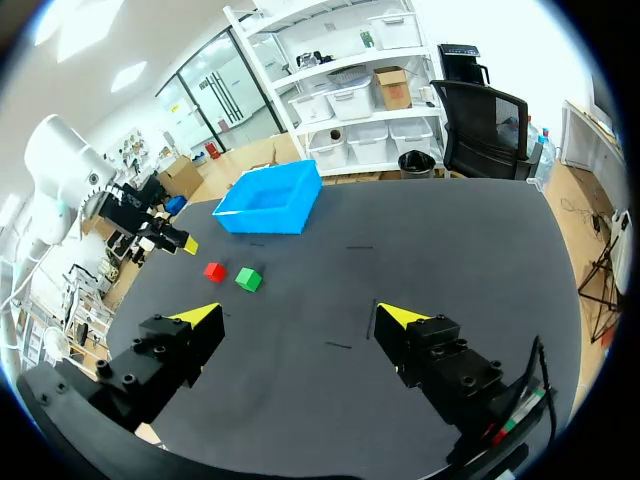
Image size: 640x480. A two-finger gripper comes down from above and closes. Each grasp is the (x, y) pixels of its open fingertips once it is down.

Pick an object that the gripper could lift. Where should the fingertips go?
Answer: [[209, 284], [225, 263]]

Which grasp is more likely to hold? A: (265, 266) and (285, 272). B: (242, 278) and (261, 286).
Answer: B

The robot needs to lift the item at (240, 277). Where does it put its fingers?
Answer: [[240, 296], [258, 267]]

